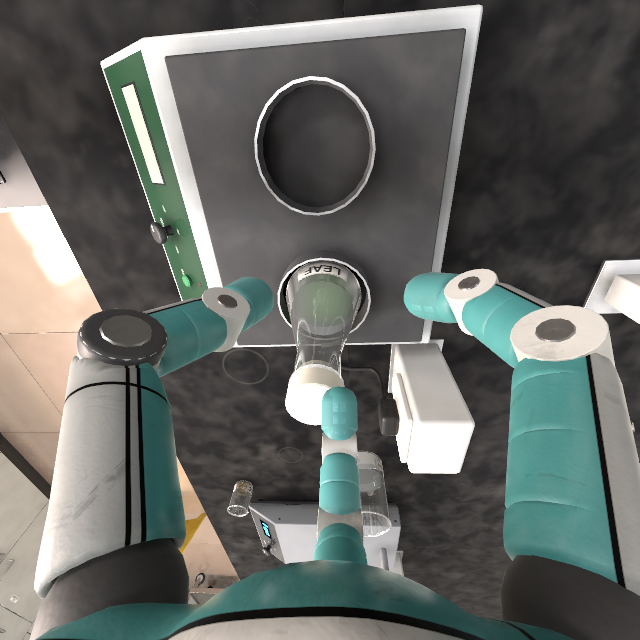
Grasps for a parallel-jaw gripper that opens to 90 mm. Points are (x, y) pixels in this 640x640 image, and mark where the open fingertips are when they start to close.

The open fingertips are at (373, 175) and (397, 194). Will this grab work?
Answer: No

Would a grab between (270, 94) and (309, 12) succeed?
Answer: No

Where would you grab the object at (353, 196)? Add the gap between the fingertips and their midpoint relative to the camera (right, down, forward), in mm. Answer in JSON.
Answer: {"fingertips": [[264, 85], [288, 117]], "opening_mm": 26, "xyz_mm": [-33, -168, 232]}

